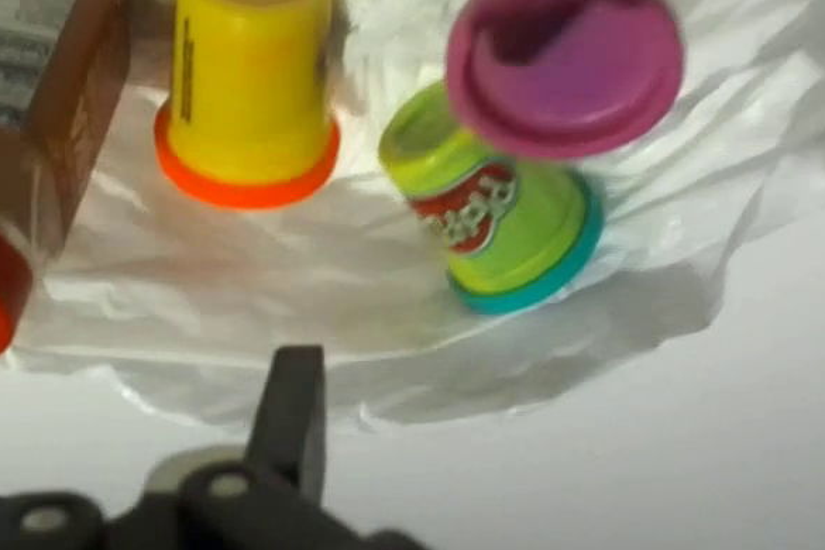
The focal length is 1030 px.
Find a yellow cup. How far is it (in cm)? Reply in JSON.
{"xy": [243, 131], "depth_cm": 26.3}
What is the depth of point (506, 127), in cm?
23.2
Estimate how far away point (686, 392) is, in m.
0.429
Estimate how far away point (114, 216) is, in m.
0.303
